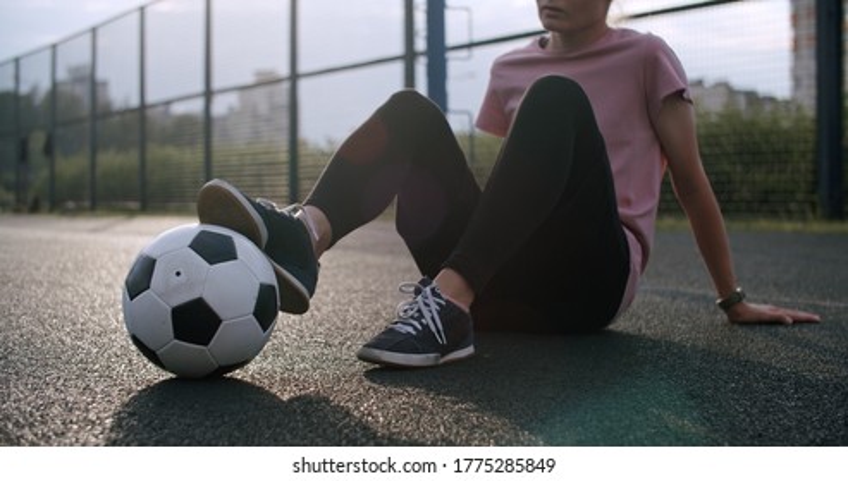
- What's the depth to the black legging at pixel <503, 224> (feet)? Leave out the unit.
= 6.9
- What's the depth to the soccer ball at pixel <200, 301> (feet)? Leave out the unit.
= 6.5
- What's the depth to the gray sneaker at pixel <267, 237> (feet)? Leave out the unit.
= 6.8
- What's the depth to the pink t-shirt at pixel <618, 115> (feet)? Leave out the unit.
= 7.8
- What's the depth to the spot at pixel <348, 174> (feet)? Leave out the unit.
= 7.5
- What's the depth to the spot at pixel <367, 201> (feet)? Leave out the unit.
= 7.5
